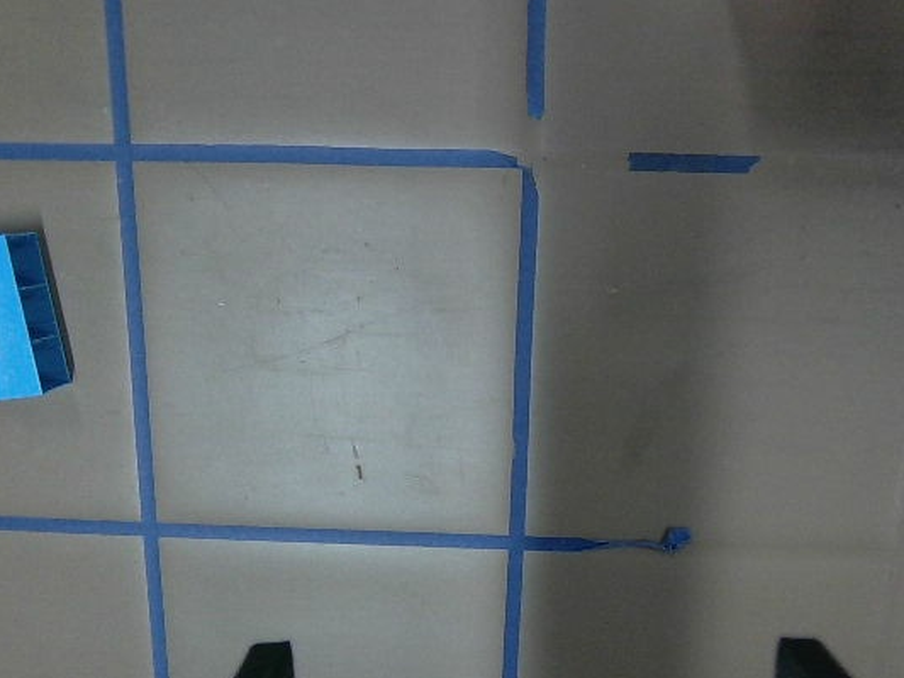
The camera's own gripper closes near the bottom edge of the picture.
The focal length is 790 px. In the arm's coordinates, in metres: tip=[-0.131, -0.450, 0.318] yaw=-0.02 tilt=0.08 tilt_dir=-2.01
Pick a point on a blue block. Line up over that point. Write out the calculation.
Blue block: at (0, 314)
Where the gripper would land: (518, 362)
Offset right in the picture ≈ -0.305 m
Offset up in the picture ≈ 0.038 m
Picture right, in the arm's axes = (cos(yaw), sin(yaw)) = (cos(-0.02), sin(-0.02)) = (1.000, -0.020)
Picture up, in the arm's axes = (-sin(yaw), cos(yaw)) = (0.020, 1.000)
Move = offset right · picture right + offset up · picture up = -0.305 · (1.000, -0.020) + 0.038 · (0.020, 1.000) = (-0.304, 0.044) m
Goal = tip + move = (-0.131, -0.450) + (-0.304, 0.044) = (-0.435, -0.406) m
Length of the move = √((-0.304)² + 0.044²) = 0.307 m
Lined up before moving (within 0.02 m)? 0.307 ≥ 0.02, so no
